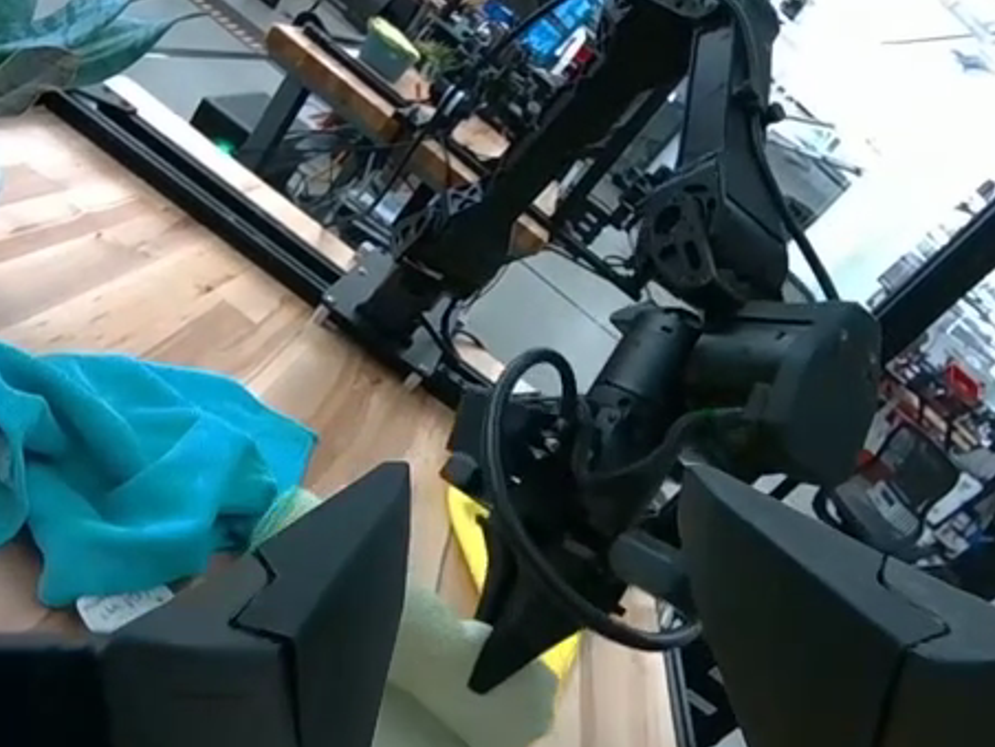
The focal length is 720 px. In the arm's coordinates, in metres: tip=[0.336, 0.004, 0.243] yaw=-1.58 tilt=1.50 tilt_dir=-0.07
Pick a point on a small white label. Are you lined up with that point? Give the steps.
Small white label: at (104, 611)
Spot straight below the gripper: below the picture
Error right in the picture ~ -0.047 m
Error up in the picture ~ 0.159 m
Picture right, in the arm's axes = (cos(yaw), sin(yaw)) = (cos(-1.58), sin(-1.58)) = (-0.009, -1.000)
Picture up, in the arm's axes = (-sin(yaw), cos(yaw)) = (1.000, -0.009)
Move = error right * picture right + error up * picture up = -0.047 * (-0.009, -1.000) + 0.159 * (1.000, -0.009) = (0.159, 0.046) m
Target = tip + move = (0.336, 0.004) + (0.159, 0.046) = (0.495, 0.050) m
Distance to move = sqrt(0.159**2 + 0.046**2) = 0.166 m
Lined up (within 0.02 m)? 0.166 >= 0.02, so no
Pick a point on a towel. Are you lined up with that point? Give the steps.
Towel: at (115, 450)
Spot straight below the gripper: below the picture
Error right in the picture ~ -0.087 m
Error up in the picture ~ 0.217 m
Picture right, in the arm's axes = (cos(yaw), sin(yaw)) = (cos(-1.58), sin(-1.58)) = (-0.009, -1.000)
Picture up, in the arm's axes = (-sin(yaw), cos(yaw)) = (1.000, -0.009)
Move = error right * picture right + error up * picture up = -0.087 * (-0.009, -1.000) + 0.217 * (1.000, -0.009) = (0.218, 0.085) m
Target = tip + move = (0.336, 0.004) + (0.218, 0.085) = (0.554, 0.089) m
Distance to move = sqrt(0.218**2 + 0.085**2) = 0.234 m
Lined up (within 0.02 m)? 0.234 >= 0.02, so no
